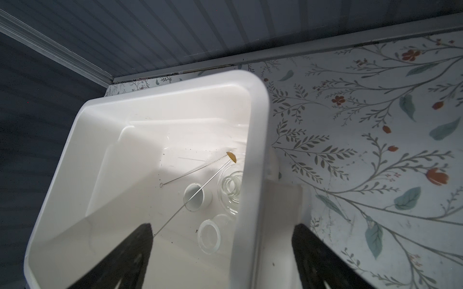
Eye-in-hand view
How far is the white bin seen at [258, 125] from the fingertips, broken down into sideways, up-down and forward-back? (Unit: inches) Digits only. Use signs: + is right and down and forward. Answer: 0.9, -1.9, 1.4
how much further does the gripper need to advance to be level with the thin rod seen at [173, 216]
(Unit: inches) Digits only. Answer: 6.8
I need to center on the thin rod seen at [173, 216]. Shift left or right? Answer: left
